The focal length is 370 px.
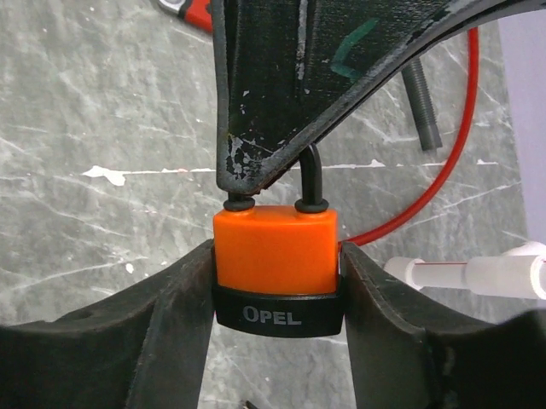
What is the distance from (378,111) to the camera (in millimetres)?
459

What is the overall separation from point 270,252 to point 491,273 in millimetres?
258

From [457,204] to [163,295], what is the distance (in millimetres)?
498

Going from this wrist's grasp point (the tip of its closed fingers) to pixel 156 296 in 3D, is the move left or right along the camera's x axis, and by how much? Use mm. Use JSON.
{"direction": "left", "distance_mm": 30}

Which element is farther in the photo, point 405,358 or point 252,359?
point 252,359

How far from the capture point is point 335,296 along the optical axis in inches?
4.75

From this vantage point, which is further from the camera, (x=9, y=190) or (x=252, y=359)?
(x=252, y=359)

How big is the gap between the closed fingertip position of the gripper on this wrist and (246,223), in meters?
0.033

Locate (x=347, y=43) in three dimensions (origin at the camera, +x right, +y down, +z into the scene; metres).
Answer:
(0.019, -0.042, 0.094)

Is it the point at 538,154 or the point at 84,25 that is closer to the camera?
the point at 84,25

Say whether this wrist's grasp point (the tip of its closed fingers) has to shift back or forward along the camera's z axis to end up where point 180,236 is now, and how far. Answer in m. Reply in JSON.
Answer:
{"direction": "forward", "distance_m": 0.200}

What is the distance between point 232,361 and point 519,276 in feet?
0.858

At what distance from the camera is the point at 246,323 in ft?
0.411

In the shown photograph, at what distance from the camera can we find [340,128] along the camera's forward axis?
43.3 centimetres

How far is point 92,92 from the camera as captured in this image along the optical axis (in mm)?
332

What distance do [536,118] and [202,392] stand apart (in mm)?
589

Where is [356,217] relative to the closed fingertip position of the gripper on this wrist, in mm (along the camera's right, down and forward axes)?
(95, -3, 280)

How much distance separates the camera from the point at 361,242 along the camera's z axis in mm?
420

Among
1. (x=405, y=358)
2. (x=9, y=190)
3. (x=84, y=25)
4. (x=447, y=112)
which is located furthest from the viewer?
(x=447, y=112)

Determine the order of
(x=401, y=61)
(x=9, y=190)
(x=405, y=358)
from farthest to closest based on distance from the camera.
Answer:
(x=9, y=190) → (x=401, y=61) → (x=405, y=358)

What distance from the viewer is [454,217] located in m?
0.494

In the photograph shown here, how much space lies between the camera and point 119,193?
33.3 cm

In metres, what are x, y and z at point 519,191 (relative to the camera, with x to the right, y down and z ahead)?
(0.388, -0.021, 0.557)

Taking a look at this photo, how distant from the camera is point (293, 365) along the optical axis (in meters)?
0.381

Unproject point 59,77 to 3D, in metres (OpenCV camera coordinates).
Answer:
(-0.182, -0.108, 0.323)

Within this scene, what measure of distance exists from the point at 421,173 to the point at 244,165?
1.369 ft

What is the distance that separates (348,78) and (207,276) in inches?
3.09
